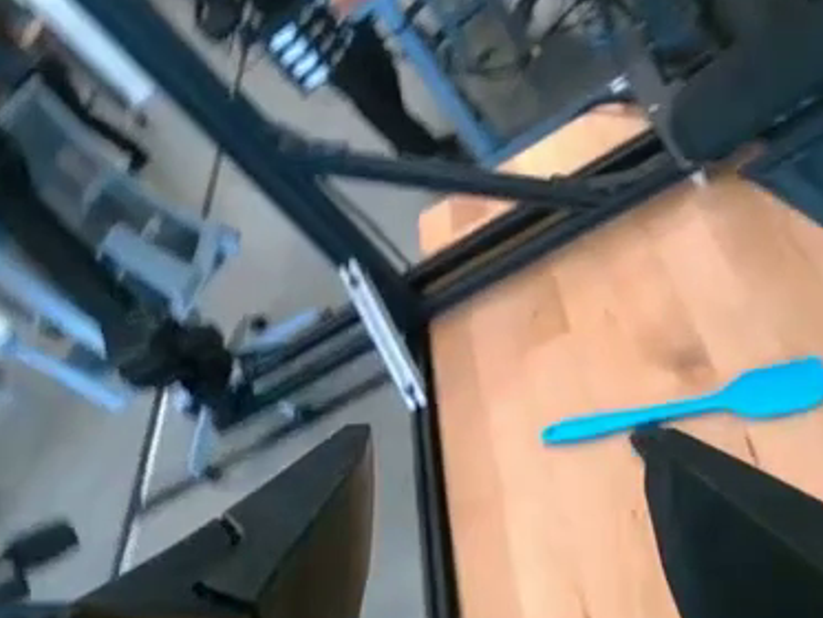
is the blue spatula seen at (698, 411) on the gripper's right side Yes.
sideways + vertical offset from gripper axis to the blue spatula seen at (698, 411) 16.4 cm right, 17.1 cm down.
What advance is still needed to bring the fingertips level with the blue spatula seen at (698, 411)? 36.1 cm.
